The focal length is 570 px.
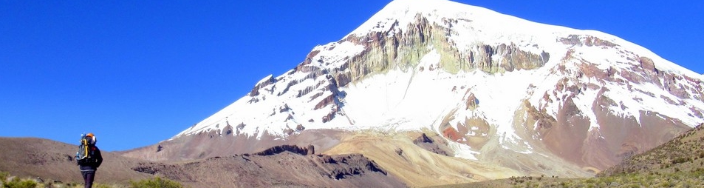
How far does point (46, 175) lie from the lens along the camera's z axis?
72.4 m

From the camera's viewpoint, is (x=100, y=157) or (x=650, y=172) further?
(x=650, y=172)

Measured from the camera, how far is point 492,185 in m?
52.1

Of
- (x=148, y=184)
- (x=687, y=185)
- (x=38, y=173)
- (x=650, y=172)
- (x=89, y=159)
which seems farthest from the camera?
(x=38, y=173)

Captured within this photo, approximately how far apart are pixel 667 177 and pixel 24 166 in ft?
240

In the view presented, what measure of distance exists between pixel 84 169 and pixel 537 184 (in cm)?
3432

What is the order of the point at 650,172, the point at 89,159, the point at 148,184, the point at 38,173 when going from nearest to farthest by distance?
the point at 89,159
the point at 148,184
the point at 650,172
the point at 38,173

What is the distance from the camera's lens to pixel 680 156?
42.4 meters

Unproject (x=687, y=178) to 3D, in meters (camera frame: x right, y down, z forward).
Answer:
(16.41, 4.17, 29.30)

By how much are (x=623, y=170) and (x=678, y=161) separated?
247 inches

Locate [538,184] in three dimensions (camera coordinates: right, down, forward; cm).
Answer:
(1320, 648, 4171)

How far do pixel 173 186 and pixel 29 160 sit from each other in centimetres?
6684

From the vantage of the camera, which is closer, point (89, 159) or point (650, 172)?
point (89, 159)

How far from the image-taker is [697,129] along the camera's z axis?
4855 centimetres

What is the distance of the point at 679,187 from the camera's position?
86.2 ft

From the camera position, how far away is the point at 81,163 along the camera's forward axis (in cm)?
1423

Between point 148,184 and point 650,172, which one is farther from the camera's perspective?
point 650,172

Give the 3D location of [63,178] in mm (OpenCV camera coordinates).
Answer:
(-38673, 11309, 73128)

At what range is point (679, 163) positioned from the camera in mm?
40770

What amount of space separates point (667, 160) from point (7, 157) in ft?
246

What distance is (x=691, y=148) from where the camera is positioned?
4331 centimetres

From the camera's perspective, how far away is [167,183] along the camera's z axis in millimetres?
21466

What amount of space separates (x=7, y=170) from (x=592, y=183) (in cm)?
6383
